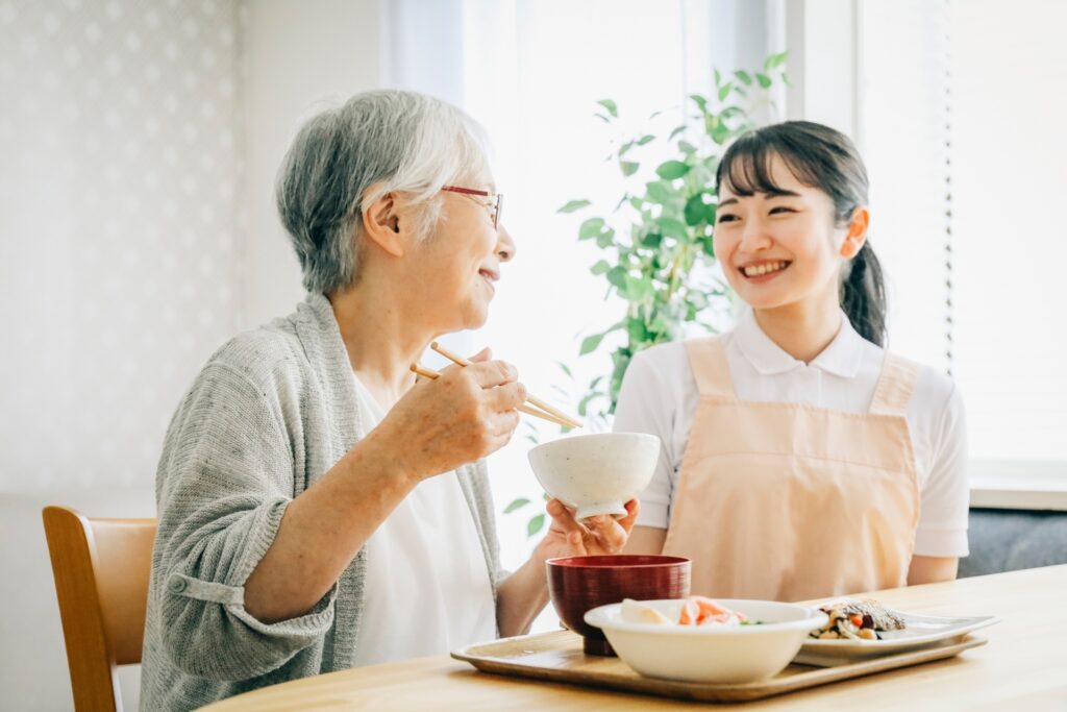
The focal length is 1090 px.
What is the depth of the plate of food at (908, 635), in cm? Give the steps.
Opposite edges: (798, 653), (996, 620)
Real size ≈ 20.2 cm
Size in pixels = √((996 - 798)² + (653 - 620)²) = 201 px
Depth = focal length · real size / size in pixels = 1090 · 20.2 / 201 = 109.5 cm
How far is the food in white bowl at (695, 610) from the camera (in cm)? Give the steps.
Opposite edges: (620, 612), (740, 612)
Real size ≈ 10.3 cm
Size in pixels = 740 - 620 = 120 px
Depth = focal length · real size / size in pixels = 1090 · 10.3 / 120 = 93.6 cm
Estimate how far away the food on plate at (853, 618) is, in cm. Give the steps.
Opposite edges: (811, 635), (906, 624)
Real size ≈ 9.8 cm
Size in pixels = √((906 - 811)² + (635 - 624)²) = 96 px
Depth = focal length · real size / size in pixels = 1090 · 9.8 / 96 = 111.3 cm
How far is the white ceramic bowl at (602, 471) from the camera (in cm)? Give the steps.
Opposite edges: (529, 466), (661, 445)
Real size ≈ 14.6 cm
Size in pixels = √((661 - 529)² + (466 - 445)²) = 134 px
Depth = focal length · real size / size in pixels = 1090 · 14.6 / 134 = 118.8 cm
